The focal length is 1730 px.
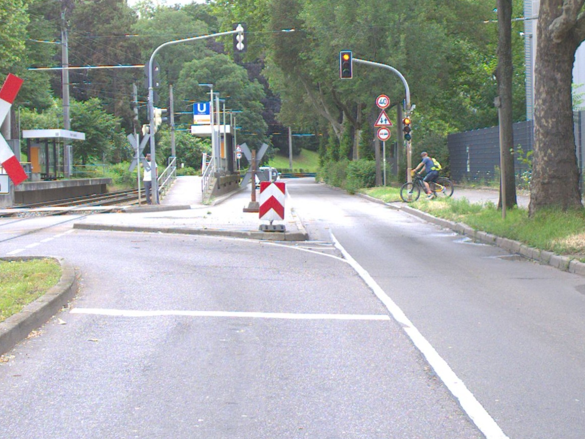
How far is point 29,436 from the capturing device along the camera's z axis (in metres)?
9.28

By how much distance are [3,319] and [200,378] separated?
3.00 meters

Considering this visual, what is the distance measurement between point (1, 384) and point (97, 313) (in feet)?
16.6

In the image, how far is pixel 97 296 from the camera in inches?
720

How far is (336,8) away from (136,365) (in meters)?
68.2

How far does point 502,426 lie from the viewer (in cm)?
995

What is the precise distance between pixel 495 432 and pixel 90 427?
2.26 meters

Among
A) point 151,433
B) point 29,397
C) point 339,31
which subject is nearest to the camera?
point 151,433

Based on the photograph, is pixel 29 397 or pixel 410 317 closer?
pixel 29 397

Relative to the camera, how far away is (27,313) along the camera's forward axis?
1492cm

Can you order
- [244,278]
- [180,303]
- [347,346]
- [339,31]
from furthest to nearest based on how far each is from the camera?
[339,31], [244,278], [180,303], [347,346]

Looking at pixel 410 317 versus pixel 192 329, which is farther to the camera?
pixel 410 317

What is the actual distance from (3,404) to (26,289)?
22.7 feet

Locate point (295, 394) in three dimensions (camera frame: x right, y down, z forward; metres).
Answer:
(0.02, 1.11, 11.16)

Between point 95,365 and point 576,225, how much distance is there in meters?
18.3

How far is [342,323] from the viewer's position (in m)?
16.0

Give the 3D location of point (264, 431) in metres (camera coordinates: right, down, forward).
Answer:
(-0.16, 1.16, 9.56)

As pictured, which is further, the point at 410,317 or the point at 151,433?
the point at 410,317

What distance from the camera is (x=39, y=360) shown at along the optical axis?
1248 cm

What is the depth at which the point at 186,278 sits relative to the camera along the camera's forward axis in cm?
2139

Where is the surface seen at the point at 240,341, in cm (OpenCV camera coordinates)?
(-42, 98, 1418)

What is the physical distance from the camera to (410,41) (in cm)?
7831

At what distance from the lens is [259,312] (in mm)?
16887
